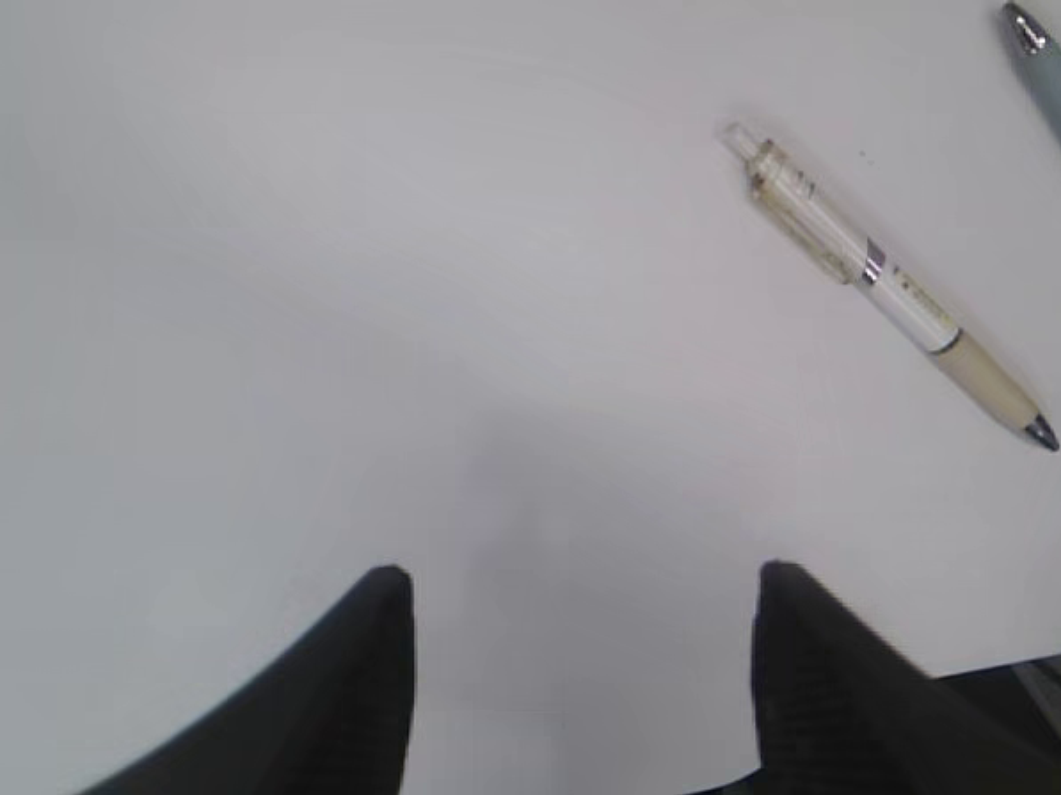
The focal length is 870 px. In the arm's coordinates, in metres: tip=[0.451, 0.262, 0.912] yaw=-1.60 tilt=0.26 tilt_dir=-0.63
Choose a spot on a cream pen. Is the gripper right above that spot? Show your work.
Cream pen: at (889, 294)
Spot straight below the gripper: (507, 422)
Gap right in the image ≈ 0.118 m
Gap up in the image ≈ 0.039 m
Image right, in the arm's axes = (cos(yaw), sin(yaw)) = (cos(-1.60), sin(-1.60)) = (-0.029, -1.000)
Image up, in the arm's axes = (-sin(yaw), cos(yaw)) = (1.000, -0.029)
Move = gap right × image right + gap up × image up = 0.118 × (-0.029, -1.000) + 0.039 × (1.000, -0.029) = (0.036, -0.119) m
Goal = tip + move = (0.451, 0.262) + (0.036, -0.119) = (0.487, 0.143) m
Distance to move = √(0.036² + (-0.119)²) = 0.124 m
Lined up (within 0.02 m)? 0.124 ≥ 0.02, so no
